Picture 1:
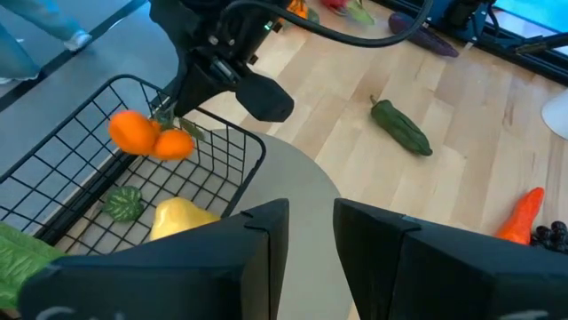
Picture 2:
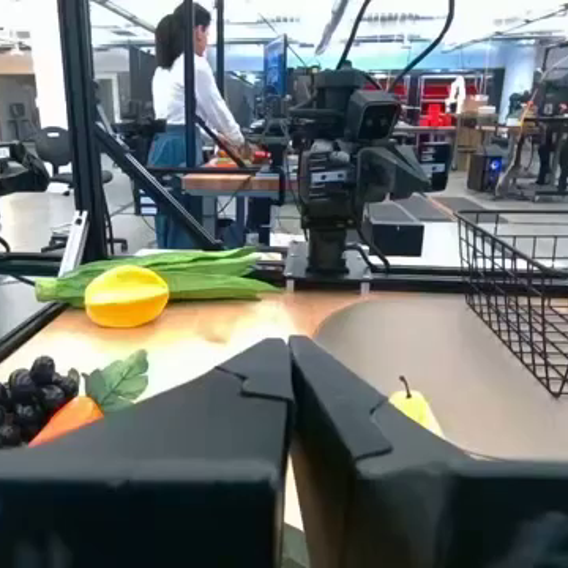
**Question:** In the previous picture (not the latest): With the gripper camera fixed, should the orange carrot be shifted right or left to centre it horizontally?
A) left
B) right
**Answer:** A

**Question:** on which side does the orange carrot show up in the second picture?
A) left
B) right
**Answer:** A

